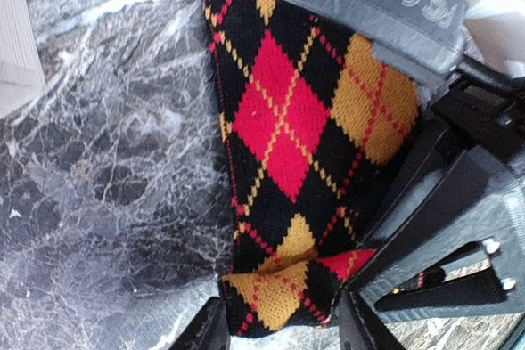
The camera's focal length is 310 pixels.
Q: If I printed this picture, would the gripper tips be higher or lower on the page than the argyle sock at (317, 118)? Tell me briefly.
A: The gripper tips are lower in the picture.
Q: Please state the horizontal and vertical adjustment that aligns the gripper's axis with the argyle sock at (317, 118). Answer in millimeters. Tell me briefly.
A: Shift 12mm right and 52mm up.
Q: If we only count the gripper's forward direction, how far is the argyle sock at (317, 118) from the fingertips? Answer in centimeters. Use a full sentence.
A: Along the gripper's pointing direction, the argyle sock at (317, 118) lies ahead of the fingertips by 4.1cm.
